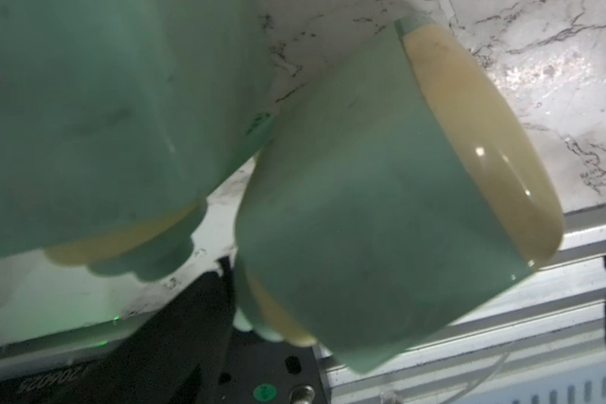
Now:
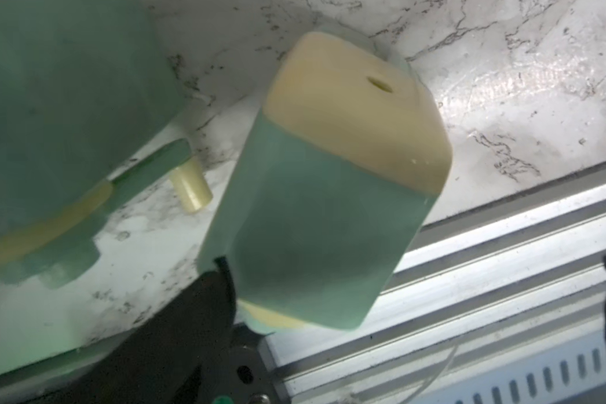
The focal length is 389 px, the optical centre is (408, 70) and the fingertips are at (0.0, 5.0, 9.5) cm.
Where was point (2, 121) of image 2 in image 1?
[138, 87]
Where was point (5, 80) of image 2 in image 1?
[142, 34]
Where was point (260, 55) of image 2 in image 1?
[358, 27]
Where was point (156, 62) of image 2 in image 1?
[253, 21]
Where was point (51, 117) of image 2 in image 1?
[185, 86]
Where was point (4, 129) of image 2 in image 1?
[139, 97]
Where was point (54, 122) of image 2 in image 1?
[187, 92]
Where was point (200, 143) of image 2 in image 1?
[277, 117]
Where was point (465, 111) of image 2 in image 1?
[563, 115]
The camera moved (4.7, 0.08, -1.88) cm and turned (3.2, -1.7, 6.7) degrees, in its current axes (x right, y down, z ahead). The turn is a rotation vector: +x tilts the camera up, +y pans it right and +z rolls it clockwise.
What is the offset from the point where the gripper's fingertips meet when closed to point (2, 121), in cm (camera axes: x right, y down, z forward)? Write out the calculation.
In image 1: (138, 87)
Lens distortion: small
With the camera's turn undone = (138, 87) rotated by (-3.2, 1.7, -6.7) degrees = (158, 139)
Parallax in x = 158 - 2 = 156 px
Pixels from centre = 158 - 408 = -250 px
Depth = (focal length × move right - pixels from centre × move ahead) / parallax = (389 × 4.7 - (-250) × (-1.88)) / 156 = (1828.3 - 470) / 156 = 1358.3 / 156 = 8.7 cm
Right of the camera = (x - centre x) × depth / focal length = (2 - 408) × 8.7 / 389 = -9.1 cm
Down from the camera = (y - centre y) × depth / focal length = (121 - 70) × 8.7 / 389 = 1.1 cm
Offset = (right, down, depth) - fingertips = (-9.1, 1.1, 8.7) - (0.0, 5.0, 9.5) = (-9.1, -3.9, -0.8) cm
Between the fingers? no
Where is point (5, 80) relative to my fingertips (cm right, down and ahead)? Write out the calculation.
In image 1: (142, 34)
Lens distortion: small
With the camera's turn undone = (142, 34) rotated by (-3.2, 1.7, -6.7) degrees = (158, 86)
Parallax in x = 158 - 5 = 153 px
Pixels from centre = 158 - 408 = -250 px
Depth = (focal length × move right - pixels from centre × move ahead) / parallax = (389 × 4.7 - (-250) × (-1.88)) / 153 = (1828.3 - 470) / 153 = 1358.3 / 153 = 8.9 cm
Right of the camera = (x - centre x) × depth / focal length = (5 - 408) × 8.9 / 389 = -9.2 cm
Down from the camera = (y - centre y) × depth / focal length = (80 - 70) × 8.9 / 389 = 0.2 cm
Offset = (right, down, depth) - fingertips = (-9.2, 0.2, 8.9) - (0.0, 5.0, 9.5) = (-9.2, -4.8, -0.6) cm
Between the fingers? no
